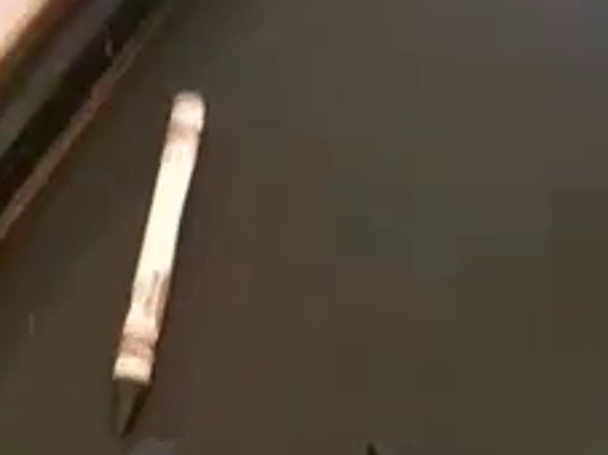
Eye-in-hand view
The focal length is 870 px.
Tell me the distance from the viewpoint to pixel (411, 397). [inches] 7.9
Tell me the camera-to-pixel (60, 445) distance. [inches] 7.6
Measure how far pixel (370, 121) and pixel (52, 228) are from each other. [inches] 3.5
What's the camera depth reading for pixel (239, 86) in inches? 9.7
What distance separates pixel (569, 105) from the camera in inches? 9.7
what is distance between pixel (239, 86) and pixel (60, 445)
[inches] 4.3
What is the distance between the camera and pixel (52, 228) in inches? 8.7
